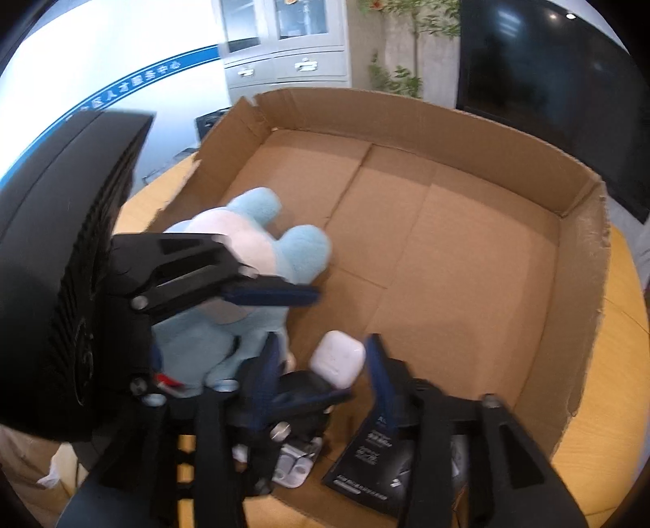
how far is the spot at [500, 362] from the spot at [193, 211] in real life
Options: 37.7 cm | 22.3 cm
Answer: 37.7 cm
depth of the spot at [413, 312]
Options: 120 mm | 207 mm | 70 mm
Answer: 207 mm
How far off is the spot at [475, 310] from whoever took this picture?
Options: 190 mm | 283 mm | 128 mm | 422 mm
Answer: 190 mm
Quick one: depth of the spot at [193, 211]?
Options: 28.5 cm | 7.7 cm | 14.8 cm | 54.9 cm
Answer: 28.5 cm
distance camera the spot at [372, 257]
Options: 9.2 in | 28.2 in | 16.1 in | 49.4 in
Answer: 9.2 in
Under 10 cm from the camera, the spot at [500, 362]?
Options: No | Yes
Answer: No
